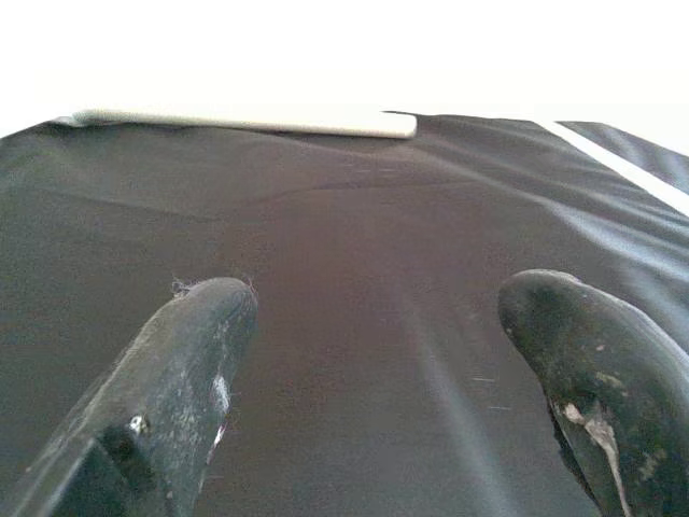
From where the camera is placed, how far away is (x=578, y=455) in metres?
0.07

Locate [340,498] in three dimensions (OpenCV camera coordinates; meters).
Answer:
(-0.002, 0.092, 0.163)

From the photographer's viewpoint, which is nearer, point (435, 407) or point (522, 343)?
point (522, 343)

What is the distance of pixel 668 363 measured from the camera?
0.200 ft

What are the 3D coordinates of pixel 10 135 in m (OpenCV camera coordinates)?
(-0.351, -0.124, 0.455)

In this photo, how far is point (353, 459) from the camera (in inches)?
6.91

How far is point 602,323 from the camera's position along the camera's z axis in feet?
0.24

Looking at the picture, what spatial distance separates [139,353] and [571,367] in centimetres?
7.0

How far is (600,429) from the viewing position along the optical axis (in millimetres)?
68

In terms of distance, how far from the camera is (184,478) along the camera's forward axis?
0.07 metres

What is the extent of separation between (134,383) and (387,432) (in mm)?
146

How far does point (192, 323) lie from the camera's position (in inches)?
2.91

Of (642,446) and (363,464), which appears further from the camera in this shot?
(363,464)

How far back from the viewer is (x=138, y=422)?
5.7cm

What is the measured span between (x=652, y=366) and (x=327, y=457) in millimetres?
140

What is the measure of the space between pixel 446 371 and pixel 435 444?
40 millimetres

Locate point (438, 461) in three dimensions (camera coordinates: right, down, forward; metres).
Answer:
(0.038, 0.084, 0.175)

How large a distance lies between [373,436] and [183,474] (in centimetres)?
13.1

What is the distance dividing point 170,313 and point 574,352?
70mm

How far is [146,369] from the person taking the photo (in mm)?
63

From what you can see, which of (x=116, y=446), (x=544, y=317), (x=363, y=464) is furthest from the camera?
(x=363, y=464)

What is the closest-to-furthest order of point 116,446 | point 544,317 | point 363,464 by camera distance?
1. point 116,446
2. point 544,317
3. point 363,464

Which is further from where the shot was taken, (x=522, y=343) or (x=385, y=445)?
(x=385, y=445)
